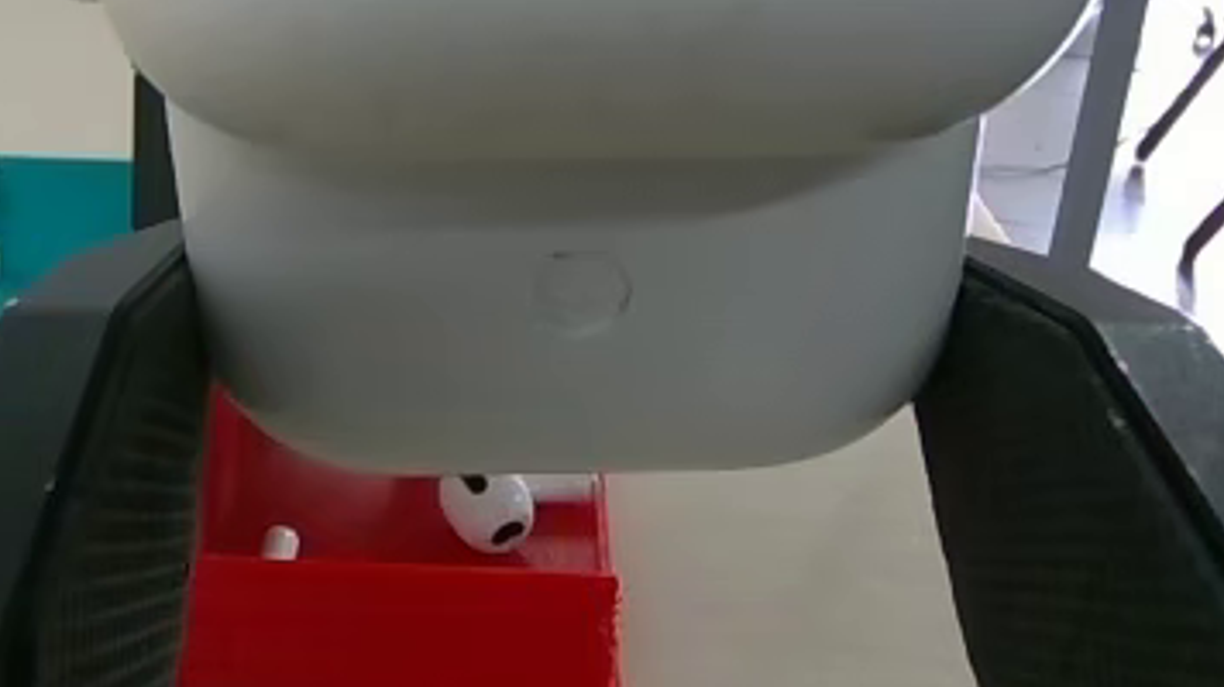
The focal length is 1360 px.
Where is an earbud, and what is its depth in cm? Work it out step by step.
Location: (489, 506)
Endpoints: (445, 513), (534, 513)
Apparent size = 534 - 445 = 89 px
Real size: about 1.7 cm
Distance from the camera = focal length * real size / apparent size = 1360 * 1.7 / 89 = 26.0 cm
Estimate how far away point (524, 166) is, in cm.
8.1
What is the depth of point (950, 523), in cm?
9.0
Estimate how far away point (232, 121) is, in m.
0.08
